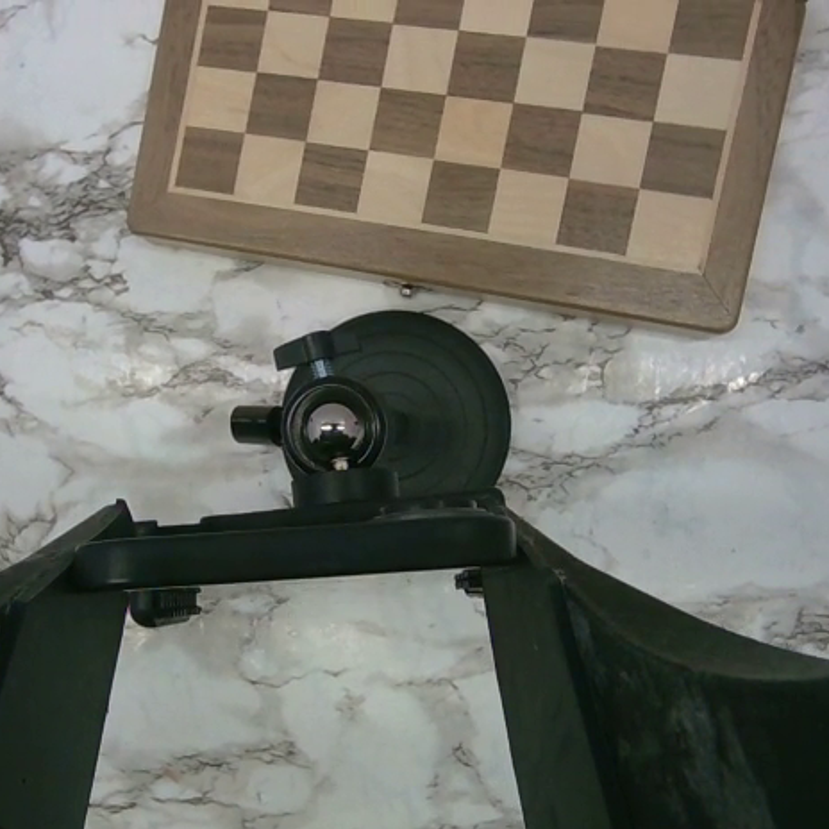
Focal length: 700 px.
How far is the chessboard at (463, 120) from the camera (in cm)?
32.3
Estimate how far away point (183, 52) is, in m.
0.342
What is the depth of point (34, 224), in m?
0.384
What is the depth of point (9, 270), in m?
0.386
